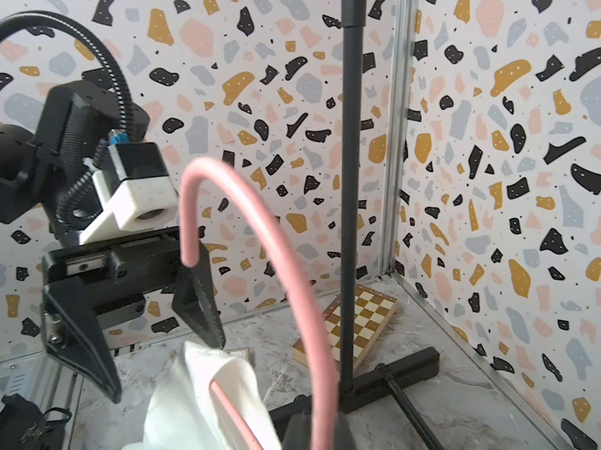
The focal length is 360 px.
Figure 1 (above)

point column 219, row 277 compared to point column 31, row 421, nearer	point column 31, row 421
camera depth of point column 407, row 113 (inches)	32.0
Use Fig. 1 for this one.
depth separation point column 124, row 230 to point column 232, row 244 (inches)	23.4
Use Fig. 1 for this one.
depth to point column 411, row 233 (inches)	34.6
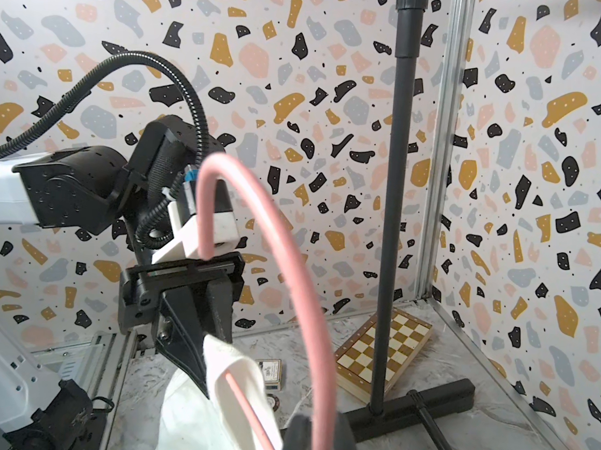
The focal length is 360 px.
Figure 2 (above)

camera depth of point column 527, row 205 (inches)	24.6
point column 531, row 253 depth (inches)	24.6
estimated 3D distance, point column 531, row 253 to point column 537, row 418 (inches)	10.9
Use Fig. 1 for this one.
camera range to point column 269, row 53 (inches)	28.0
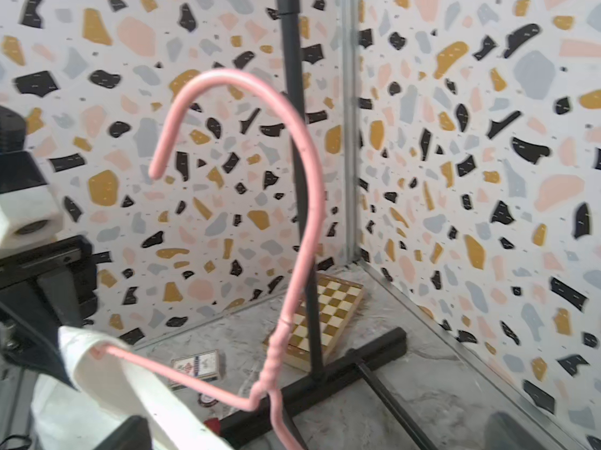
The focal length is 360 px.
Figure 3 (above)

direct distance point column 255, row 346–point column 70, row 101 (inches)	21.0
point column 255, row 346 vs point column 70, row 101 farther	point column 255, row 346
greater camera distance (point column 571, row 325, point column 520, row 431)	point column 571, row 325
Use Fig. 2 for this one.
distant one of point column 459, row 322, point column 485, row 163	point column 459, row 322
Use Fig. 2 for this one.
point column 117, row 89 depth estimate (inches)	26.4
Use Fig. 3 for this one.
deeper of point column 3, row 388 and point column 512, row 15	point column 3, row 388
